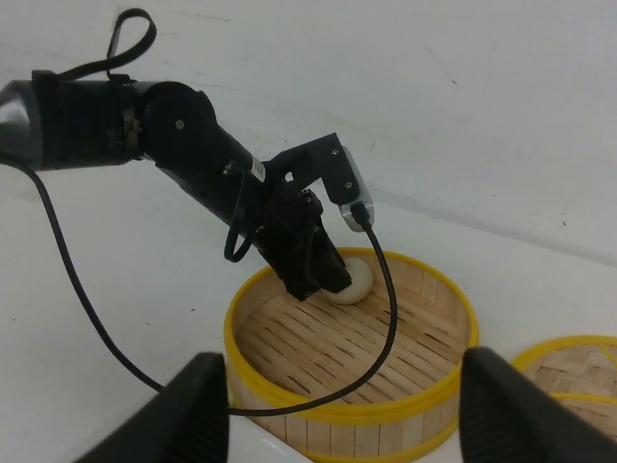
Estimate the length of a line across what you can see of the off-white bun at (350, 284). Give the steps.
Real size ≈ 5.2 cm
Opposite edges: (336, 303), (366, 263)
Apparent size = sqrt((366 - 336)^2 + (303 - 263)^2) = 50 px
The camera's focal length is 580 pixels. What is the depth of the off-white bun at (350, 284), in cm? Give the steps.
Depth = focal length * real size / apparent size = 580 * 5.2 / 50 = 60.3 cm
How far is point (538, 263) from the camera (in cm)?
72.2
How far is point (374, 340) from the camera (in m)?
0.560
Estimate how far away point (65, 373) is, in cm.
56.4
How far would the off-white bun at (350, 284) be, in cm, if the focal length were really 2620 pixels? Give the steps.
Depth = focal length * real size / apparent size = 2620 * 5.2 / 50 = 272.5 cm
